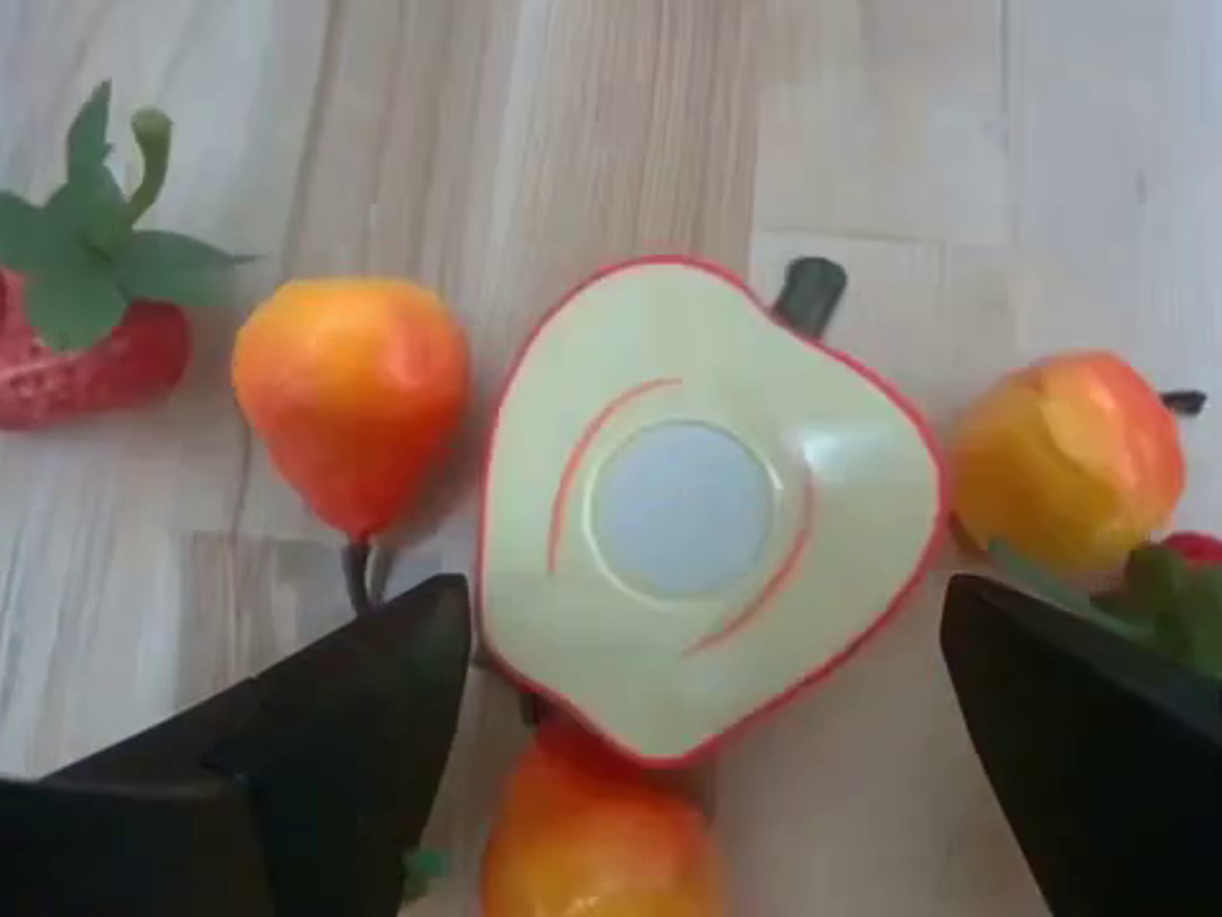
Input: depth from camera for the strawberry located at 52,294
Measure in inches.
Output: 4.5
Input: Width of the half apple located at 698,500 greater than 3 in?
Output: Nope.
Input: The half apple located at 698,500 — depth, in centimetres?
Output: 9.8
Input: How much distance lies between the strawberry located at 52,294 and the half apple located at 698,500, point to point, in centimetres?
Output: 9.5
